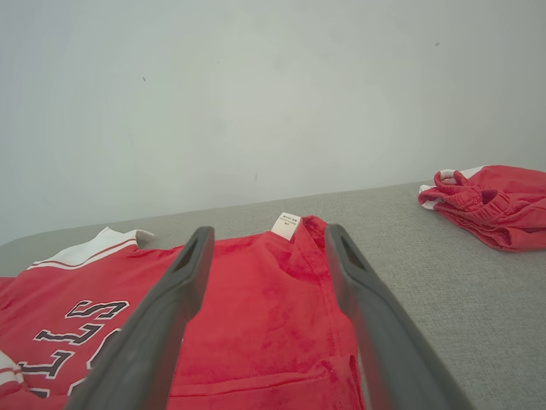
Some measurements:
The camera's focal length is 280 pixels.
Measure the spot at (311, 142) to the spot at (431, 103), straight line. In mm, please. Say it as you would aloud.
Two hundred forty-five millimetres.
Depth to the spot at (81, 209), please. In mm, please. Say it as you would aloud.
Seven hundred sixty millimetres.
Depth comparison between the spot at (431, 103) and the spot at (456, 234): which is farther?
The spot at (431, 103).
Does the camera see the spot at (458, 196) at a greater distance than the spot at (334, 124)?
No.
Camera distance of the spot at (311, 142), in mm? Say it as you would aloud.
Six hundred fifteen millimetres.
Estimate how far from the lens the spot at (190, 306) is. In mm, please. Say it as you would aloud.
Eighty-two millimetres.
